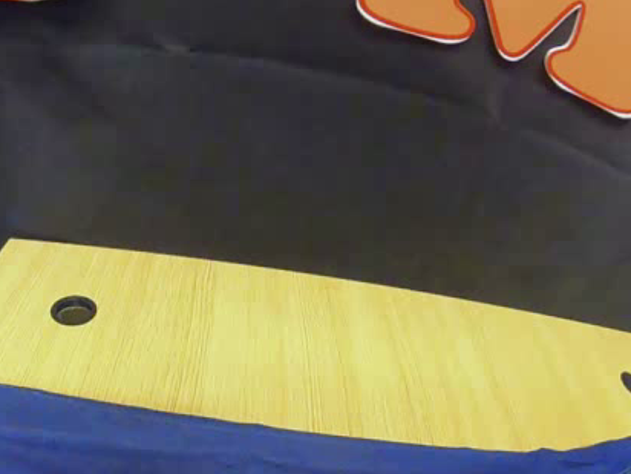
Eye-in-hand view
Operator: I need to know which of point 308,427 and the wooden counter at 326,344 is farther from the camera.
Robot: the wooden counter at 326,344
